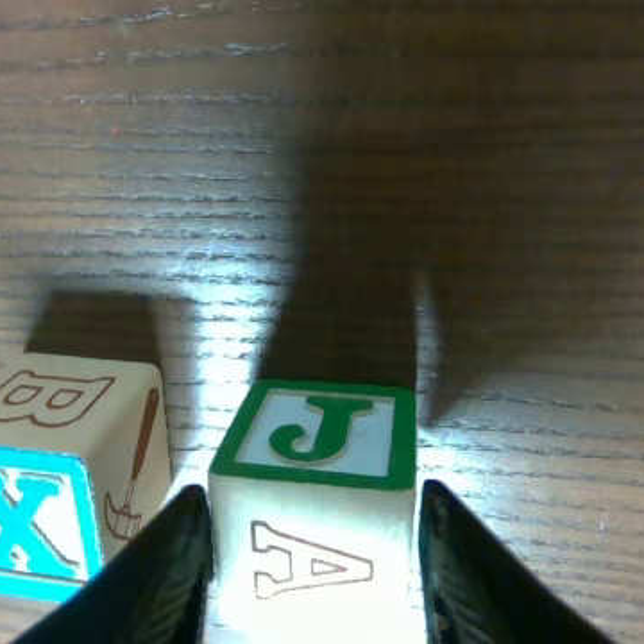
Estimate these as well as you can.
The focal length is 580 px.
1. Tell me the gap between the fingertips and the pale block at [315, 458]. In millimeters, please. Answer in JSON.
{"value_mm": 16}
